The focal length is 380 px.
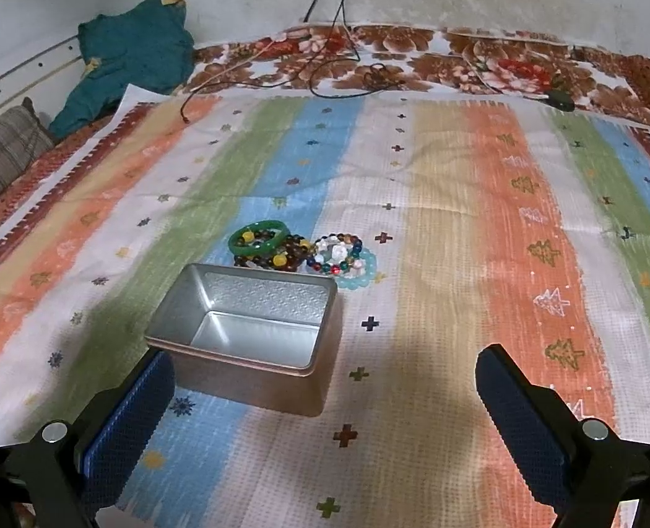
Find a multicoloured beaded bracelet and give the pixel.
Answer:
(339,255)

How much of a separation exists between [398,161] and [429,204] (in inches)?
4.65

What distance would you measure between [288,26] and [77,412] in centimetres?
112.7

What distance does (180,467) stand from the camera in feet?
0.824

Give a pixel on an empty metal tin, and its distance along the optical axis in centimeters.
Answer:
[246,334], 35.0 centimeters

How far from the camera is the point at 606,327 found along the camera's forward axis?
0.303 m

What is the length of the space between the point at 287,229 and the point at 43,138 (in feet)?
2.685

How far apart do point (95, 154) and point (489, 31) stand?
1069 mm

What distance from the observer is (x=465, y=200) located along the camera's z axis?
1.514ft

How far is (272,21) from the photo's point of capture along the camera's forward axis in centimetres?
99.6

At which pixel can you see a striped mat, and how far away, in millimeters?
[517, 278], 368 millimeters

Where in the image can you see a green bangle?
(260, 236)

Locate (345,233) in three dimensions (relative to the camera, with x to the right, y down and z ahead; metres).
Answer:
(0.024, -0.036, 0.444)

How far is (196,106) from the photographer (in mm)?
804

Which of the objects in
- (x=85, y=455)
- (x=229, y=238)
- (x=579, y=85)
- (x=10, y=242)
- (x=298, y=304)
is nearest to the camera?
(x=85, y=455)

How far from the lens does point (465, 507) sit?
0.215 meters

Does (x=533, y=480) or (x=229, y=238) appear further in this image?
(x=229, y=238)

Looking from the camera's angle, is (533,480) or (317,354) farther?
(317,354)

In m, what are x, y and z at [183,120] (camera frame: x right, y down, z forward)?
(-0.313, -0.313, 0.757)

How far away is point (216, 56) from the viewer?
3.252 ft

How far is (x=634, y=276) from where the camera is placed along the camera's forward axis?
1.115 feet
